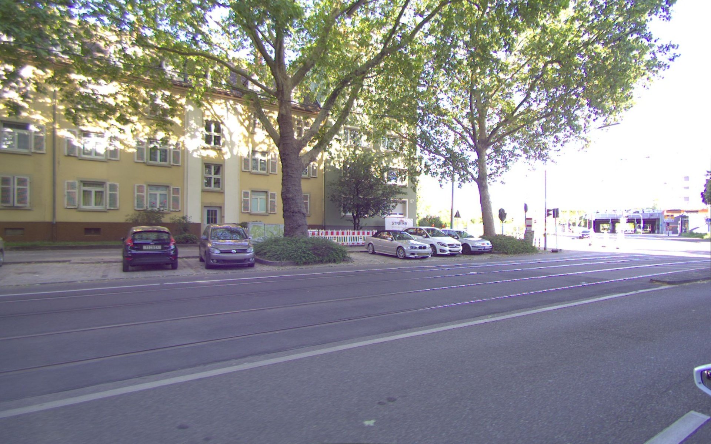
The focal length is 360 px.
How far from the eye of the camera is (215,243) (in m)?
13.1

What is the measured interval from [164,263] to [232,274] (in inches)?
135

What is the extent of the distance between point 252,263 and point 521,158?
76.5 feet

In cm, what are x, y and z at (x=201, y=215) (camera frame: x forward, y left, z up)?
(2515, 1084, 58)

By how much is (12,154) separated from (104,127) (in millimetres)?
6790

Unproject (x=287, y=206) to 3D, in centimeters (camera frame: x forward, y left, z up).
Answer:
(1631, 318, 79)

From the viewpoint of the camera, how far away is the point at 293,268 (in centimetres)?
1331

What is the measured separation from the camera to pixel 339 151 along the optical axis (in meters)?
30.5

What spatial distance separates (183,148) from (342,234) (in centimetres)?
1214

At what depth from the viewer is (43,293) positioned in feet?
25.3

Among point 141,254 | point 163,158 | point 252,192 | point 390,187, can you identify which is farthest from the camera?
point 390,187

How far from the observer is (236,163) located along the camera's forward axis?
26.5 m

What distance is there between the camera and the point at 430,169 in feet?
85.5

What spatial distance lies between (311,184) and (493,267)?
19.7 m

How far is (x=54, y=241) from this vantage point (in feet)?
63.3

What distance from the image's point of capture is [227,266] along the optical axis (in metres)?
13.4

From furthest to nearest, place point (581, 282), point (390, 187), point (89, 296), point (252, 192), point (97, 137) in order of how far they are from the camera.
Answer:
1. point (390, 187)
2. point (252, 192)
3. point (97, 137)
4. point (581, 282)
5. point (89, 296)

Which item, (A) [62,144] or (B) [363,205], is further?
(B) [363,205]

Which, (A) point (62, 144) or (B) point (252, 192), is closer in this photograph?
(A) point (62, 144)

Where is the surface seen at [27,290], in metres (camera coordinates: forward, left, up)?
(8.05, 7.30, -1.40)

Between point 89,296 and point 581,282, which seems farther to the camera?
point 581,282

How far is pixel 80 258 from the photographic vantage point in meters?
14.5

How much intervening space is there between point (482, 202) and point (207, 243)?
1828 cm
